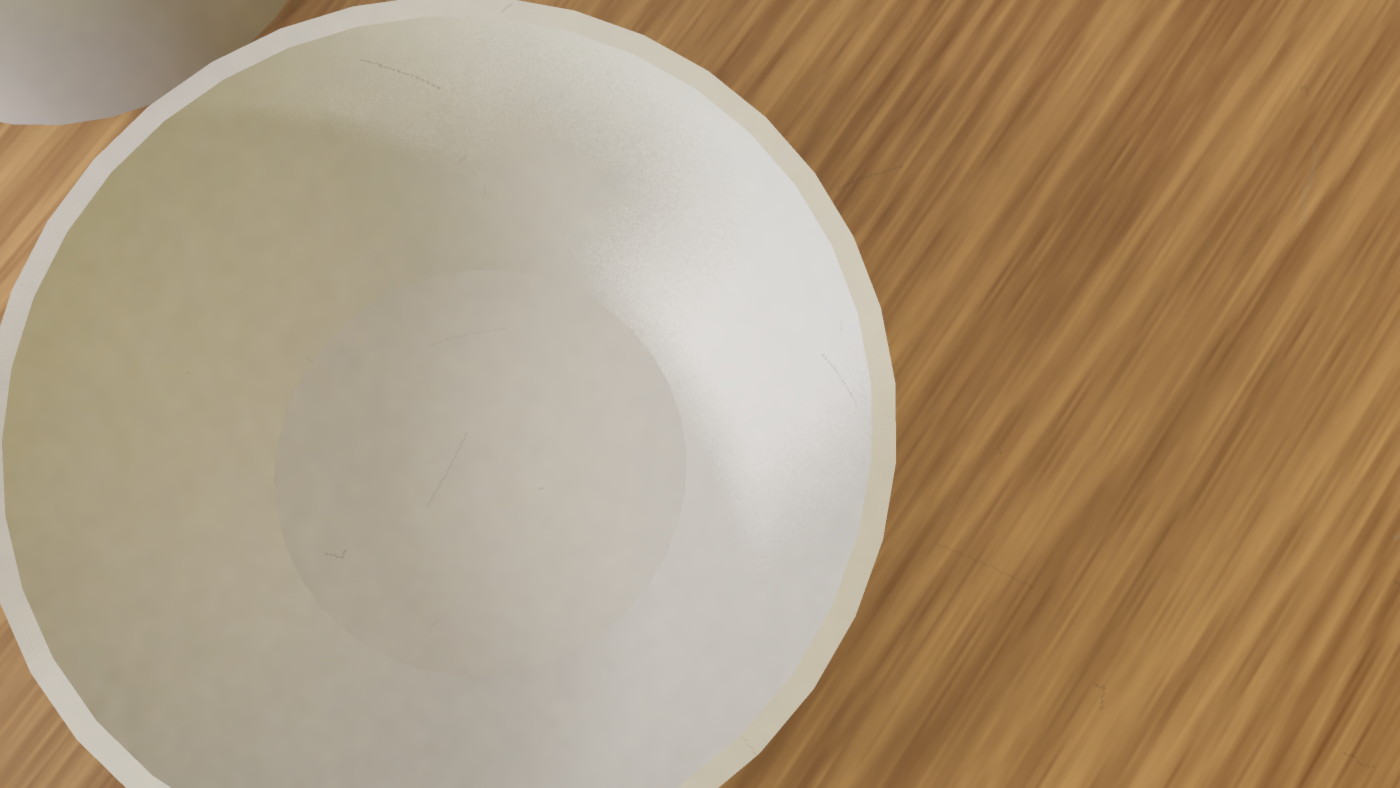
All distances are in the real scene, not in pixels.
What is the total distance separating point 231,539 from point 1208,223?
0.155m

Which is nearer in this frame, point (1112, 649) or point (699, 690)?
point (699, 690)

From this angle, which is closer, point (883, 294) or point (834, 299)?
point (834, 299)

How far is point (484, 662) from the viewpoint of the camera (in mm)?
210

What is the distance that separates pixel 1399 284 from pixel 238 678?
181 mm

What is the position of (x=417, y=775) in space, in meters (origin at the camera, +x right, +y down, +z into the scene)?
(-0.037, 0.050, 0.194)

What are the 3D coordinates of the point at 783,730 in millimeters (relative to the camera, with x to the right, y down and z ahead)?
(12, 48, 212)

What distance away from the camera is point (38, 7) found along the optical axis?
0.201m

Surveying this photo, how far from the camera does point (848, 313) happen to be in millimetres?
188

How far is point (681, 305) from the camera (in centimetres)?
21.6

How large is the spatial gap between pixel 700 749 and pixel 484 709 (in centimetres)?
3.8

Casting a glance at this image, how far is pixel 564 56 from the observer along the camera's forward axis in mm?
199

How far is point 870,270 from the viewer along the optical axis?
22.8 cm

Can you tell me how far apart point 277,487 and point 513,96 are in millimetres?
66

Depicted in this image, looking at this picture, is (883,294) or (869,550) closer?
(869,550)

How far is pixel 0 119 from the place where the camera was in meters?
0.232

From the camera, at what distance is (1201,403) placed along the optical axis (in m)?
0.223
